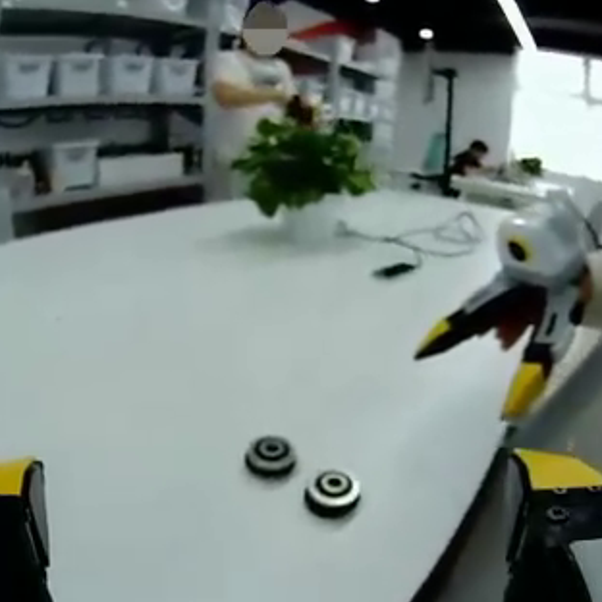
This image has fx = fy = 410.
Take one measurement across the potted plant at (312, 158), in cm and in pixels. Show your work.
True size ≈ 27.8 cm
Endpoints: (265, 211), (339, 129)
Size in the image = √((339 - 265)² + (211 - 129)²) = 110 px
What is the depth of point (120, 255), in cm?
88.9
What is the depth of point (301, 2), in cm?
366.4
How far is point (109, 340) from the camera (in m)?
0.532
